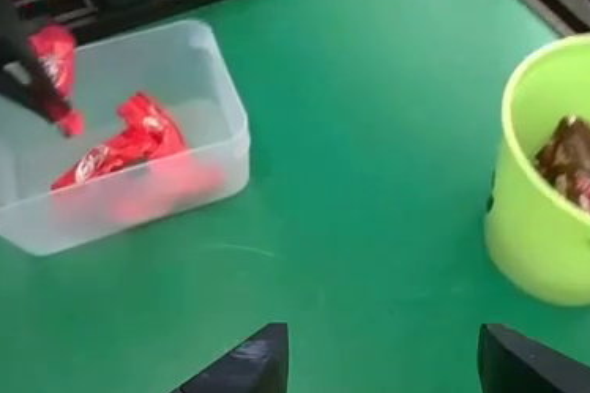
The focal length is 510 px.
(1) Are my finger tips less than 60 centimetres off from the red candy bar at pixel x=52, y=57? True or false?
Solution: True.
